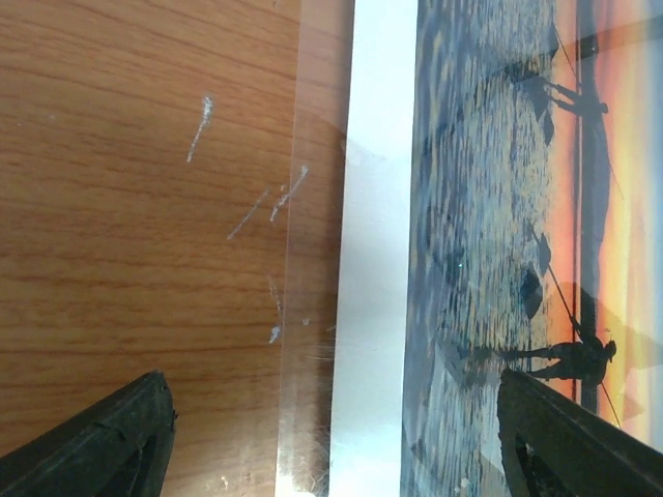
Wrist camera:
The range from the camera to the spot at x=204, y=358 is 10 centimetres.
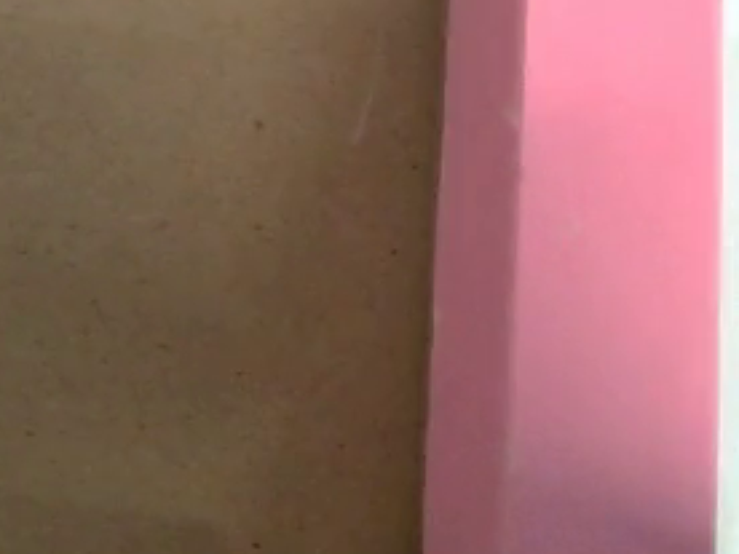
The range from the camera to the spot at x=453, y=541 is 8 centimetres.
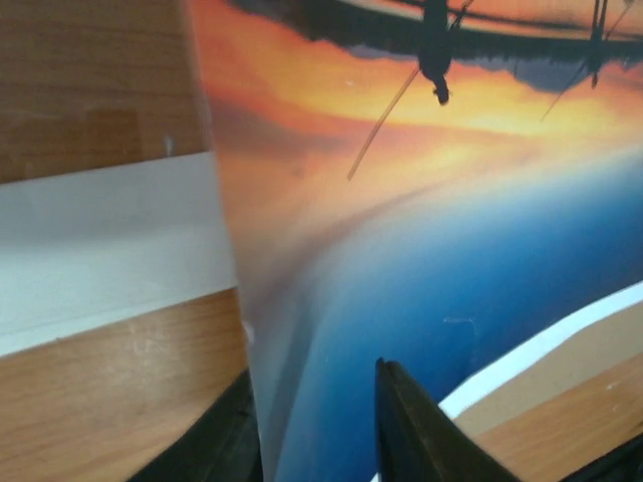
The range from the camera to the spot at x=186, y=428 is 16 centimetres.
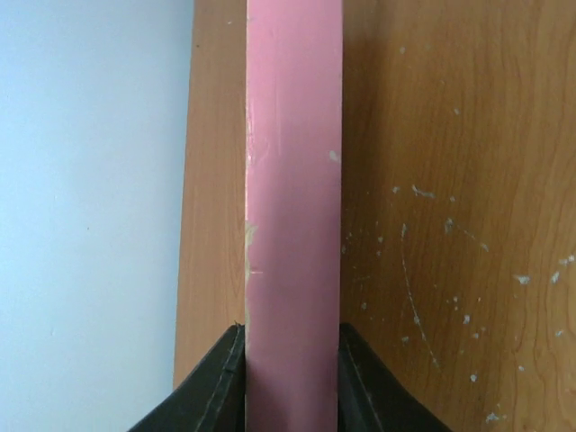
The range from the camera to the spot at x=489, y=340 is 24 centimetres.
